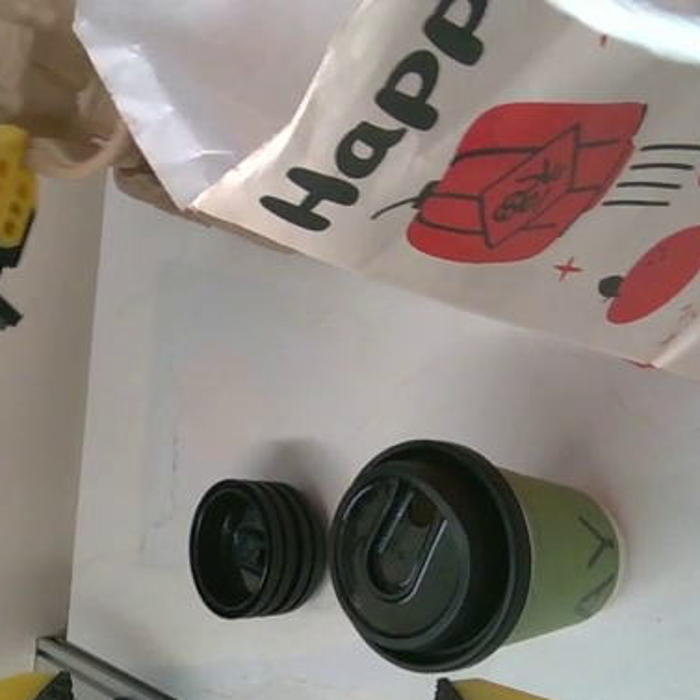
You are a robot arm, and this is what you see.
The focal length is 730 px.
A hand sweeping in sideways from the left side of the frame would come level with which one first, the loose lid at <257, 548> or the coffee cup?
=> the loose lid
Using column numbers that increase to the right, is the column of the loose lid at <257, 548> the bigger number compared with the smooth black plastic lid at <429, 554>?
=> no
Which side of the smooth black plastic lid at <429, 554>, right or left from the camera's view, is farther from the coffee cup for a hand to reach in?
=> left
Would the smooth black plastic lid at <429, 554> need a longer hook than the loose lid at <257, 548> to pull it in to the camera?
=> no
